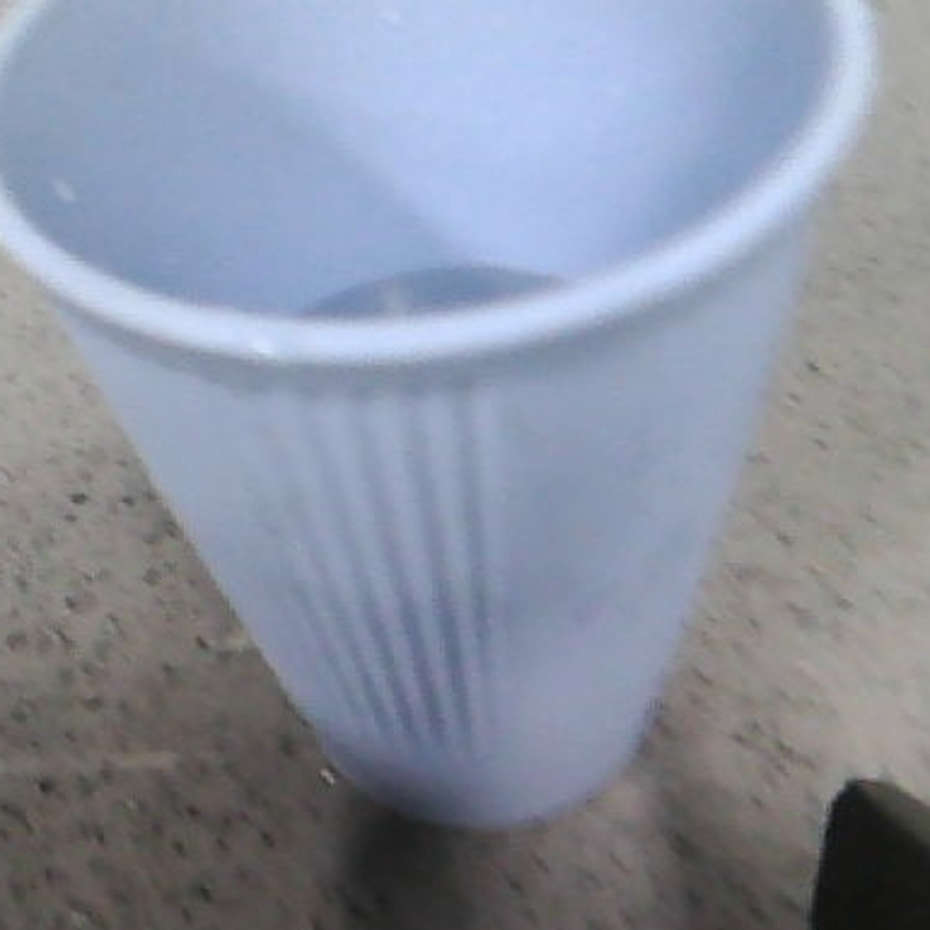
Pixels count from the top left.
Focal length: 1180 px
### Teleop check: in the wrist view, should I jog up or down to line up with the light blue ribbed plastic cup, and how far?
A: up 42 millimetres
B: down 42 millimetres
A

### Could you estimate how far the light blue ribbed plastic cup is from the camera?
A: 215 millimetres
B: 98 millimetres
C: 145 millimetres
B

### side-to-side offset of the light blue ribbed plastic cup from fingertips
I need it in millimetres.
Right 3 millimetres.

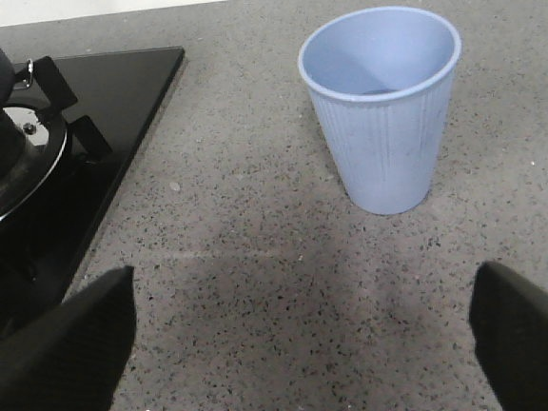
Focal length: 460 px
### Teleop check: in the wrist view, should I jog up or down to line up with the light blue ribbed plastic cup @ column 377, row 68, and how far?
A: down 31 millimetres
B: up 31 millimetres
B

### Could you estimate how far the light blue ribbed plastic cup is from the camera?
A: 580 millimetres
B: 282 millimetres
B

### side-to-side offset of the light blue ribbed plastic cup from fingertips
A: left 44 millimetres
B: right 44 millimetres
B

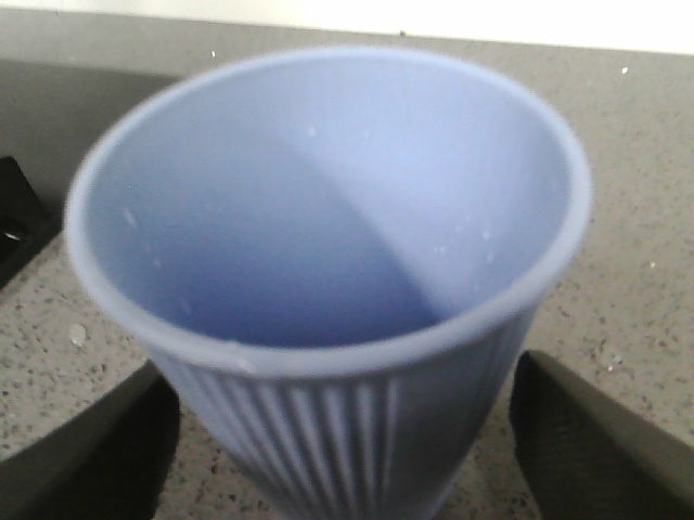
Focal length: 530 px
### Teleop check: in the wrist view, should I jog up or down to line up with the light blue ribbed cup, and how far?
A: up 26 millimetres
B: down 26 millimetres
A

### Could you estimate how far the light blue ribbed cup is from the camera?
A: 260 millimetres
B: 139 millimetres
B

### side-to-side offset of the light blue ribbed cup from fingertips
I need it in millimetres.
Left 6 millimetres.

